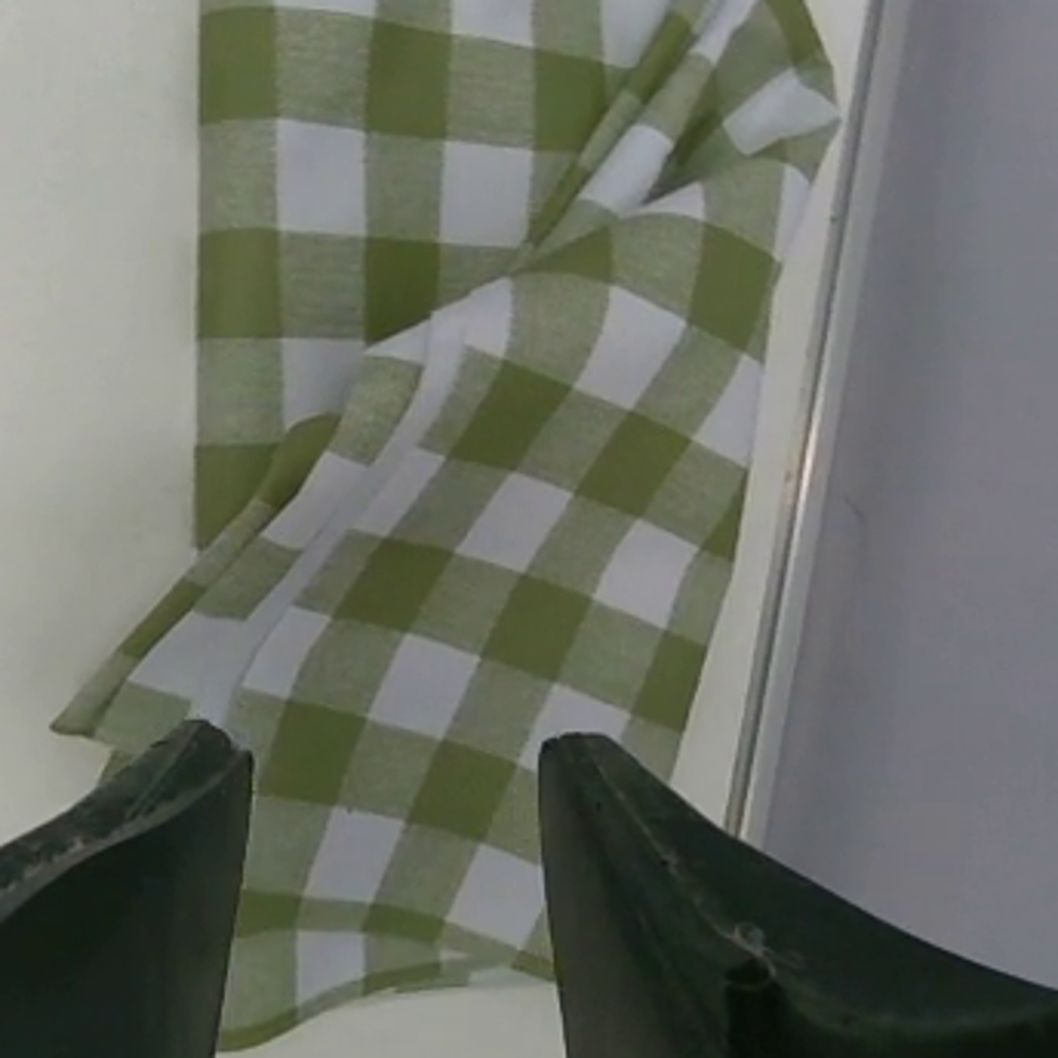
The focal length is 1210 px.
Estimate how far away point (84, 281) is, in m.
0.283
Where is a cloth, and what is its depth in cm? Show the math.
Pixel: (518, 112)
Endpoints: (200, 426), (736, 518)
Size in the image = √((736 − 200)² + (518 − 426)²) = 544 px
True size ≈ 14.4 cm
Depth = focal length × true size ÷ size in the image = 1210 × 14.4 ÷ 544 = 32.0 cm
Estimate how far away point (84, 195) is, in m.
0.280
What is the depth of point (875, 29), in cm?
35.2
